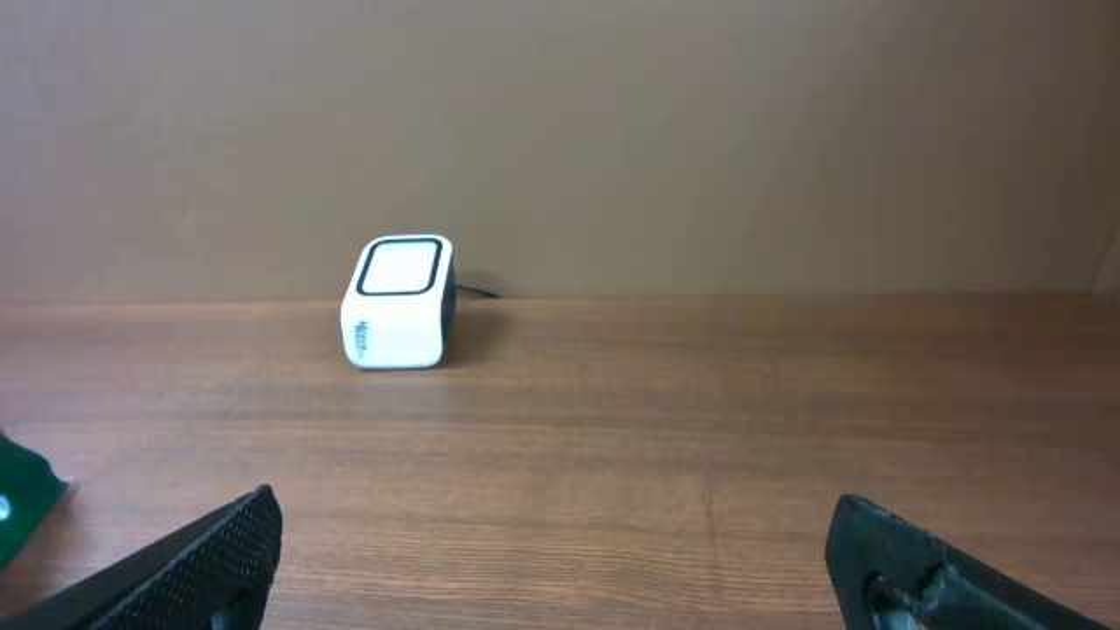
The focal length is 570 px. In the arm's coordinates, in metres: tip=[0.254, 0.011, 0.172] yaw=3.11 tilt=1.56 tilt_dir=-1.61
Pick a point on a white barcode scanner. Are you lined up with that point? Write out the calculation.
White barcode scanner: pixel (398, 303)
Going straight down, the gripper lands: below the image
Error right in the image ≈ -0.142 m
Error up in the image ≈ 0.379 m
Image right, in the arm's axes = (cos(yaw), sin(yaw)) = (cos(3.11), sin(3.11)) = (-1.000, 0.032)
Image up, in the arm's axes = (-sin(yaw), cos(yaw)) = (-0.032, -1.000)
Move = error right × image right + error up × image up = -0.142 × (-1.000, 0.032) + 0.379 × (-0.032, -1.000) = (0.130, -0.384) m
Goal = tip + move = (0.254, 0.011) + (0.130, -0.384) = (0.384, -0.373) m
Distance to move = √(0.130² + (-0.384)²) = 0.405 m
Lined up (within 0.02 m)? 0.405 ≥ 0.02, so no
